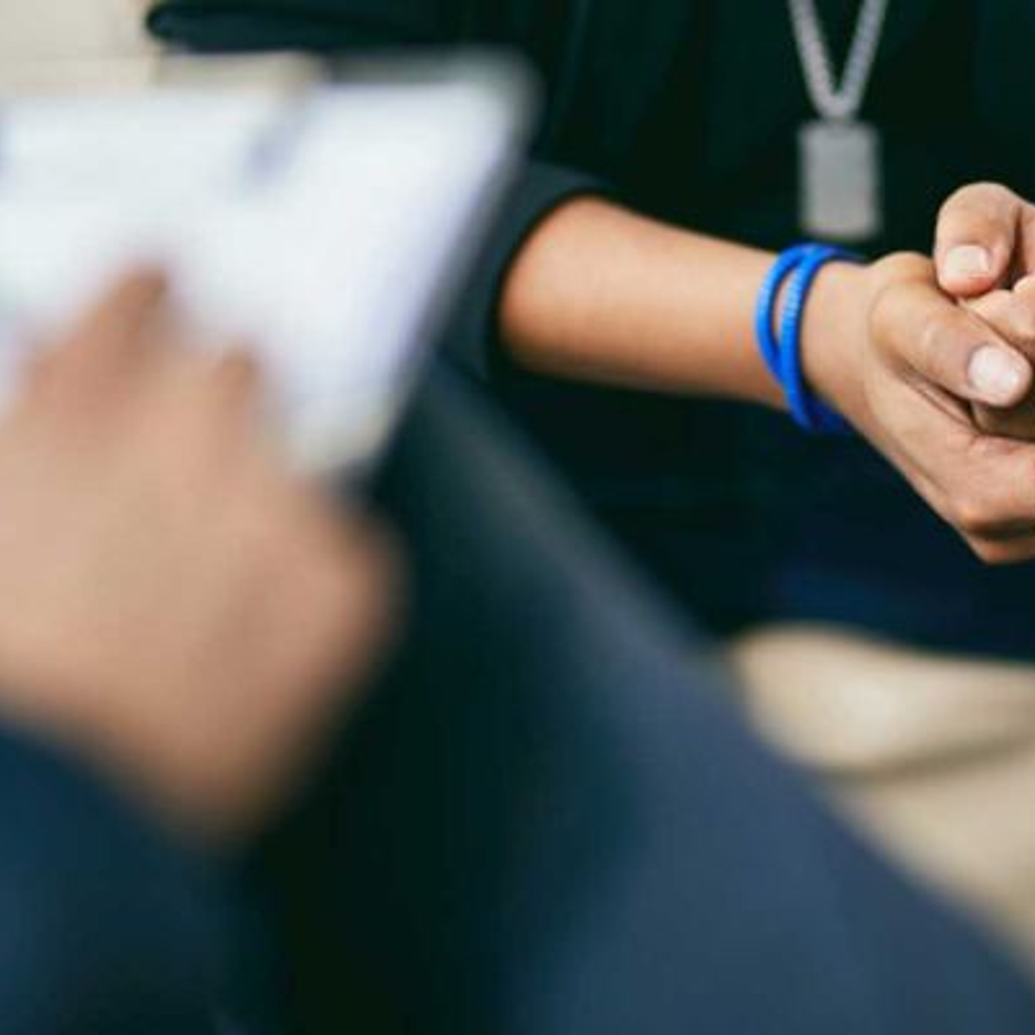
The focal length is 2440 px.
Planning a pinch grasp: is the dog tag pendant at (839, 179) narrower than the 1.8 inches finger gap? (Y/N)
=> Y.
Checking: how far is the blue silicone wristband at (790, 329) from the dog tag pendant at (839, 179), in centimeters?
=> 11.0
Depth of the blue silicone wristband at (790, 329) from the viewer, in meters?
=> 0.885
